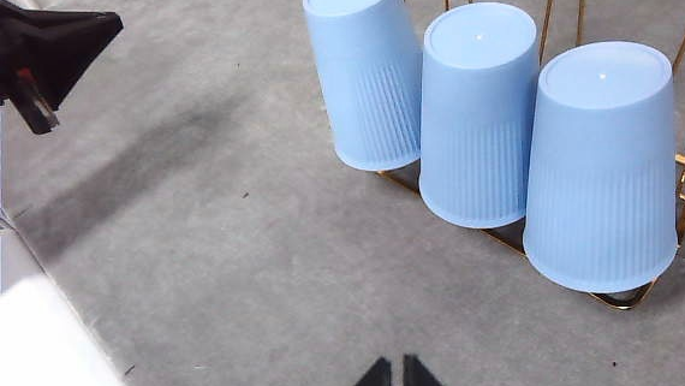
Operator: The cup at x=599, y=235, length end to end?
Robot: 4.9 inches.
